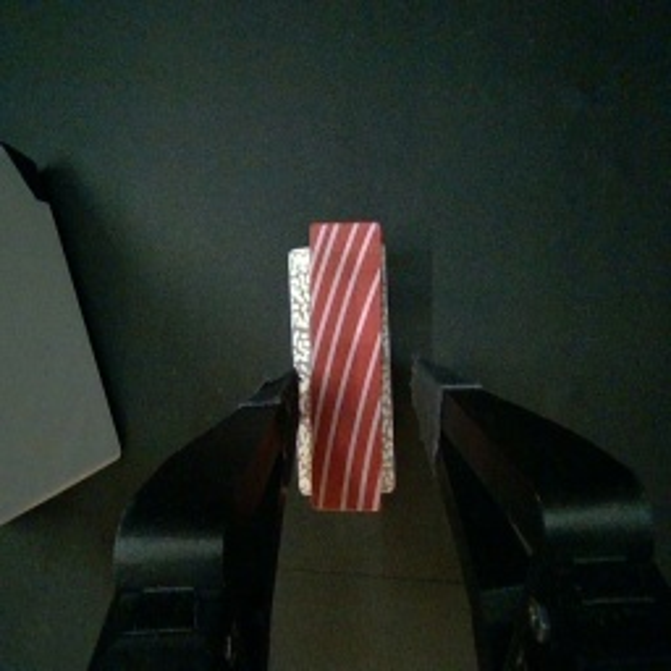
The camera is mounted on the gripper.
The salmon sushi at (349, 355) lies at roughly 13 cm from the camera.
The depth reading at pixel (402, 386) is 17 cm.
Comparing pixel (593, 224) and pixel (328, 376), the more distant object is pixel (593, 224).
